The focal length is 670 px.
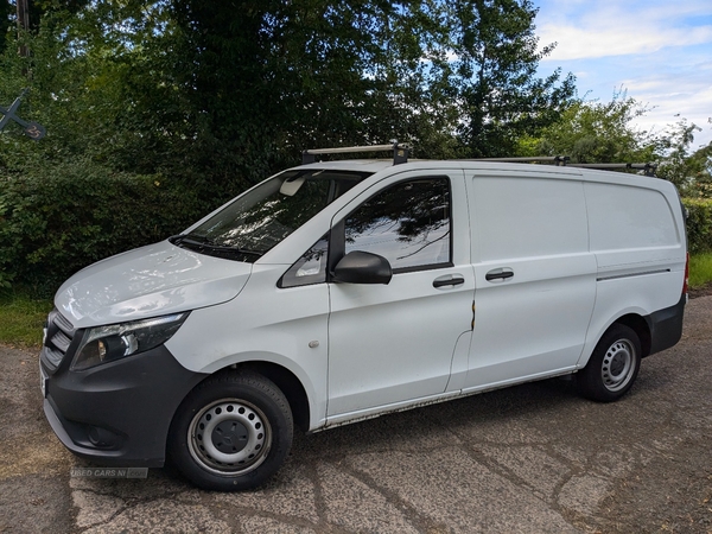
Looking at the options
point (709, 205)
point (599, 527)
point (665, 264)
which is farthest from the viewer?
point (709, 205)

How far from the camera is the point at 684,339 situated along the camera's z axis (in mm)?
7875

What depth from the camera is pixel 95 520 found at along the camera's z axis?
11.2 ft

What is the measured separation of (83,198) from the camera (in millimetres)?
7371

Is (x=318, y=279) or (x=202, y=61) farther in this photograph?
(x=202, y=61)

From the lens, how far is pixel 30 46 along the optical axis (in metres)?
9.47

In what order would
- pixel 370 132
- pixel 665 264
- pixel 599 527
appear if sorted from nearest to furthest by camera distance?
pixel 599 527 < pixel 665 264 < pixel 370 132

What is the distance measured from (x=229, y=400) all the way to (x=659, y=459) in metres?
3.01

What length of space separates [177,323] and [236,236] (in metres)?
1.03

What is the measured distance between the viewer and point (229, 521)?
3473 millimetres

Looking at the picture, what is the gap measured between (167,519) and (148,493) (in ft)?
1.03

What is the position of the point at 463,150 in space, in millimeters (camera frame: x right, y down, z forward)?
(1970, -2145, 12250)

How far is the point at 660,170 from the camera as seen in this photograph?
1681cm

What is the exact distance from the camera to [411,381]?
14.0 ft

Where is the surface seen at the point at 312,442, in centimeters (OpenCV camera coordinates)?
(-29, 119, 455)

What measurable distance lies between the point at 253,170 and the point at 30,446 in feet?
16.9

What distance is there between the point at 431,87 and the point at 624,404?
7.08m

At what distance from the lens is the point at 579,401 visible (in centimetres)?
564

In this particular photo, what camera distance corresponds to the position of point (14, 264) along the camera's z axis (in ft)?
24.0

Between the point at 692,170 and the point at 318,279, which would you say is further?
the point at 692,170

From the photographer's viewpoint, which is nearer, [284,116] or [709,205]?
[284,116]

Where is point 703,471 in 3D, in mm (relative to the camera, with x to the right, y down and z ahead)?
(2323, 1370, 4469)

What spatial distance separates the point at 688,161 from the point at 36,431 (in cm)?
1737
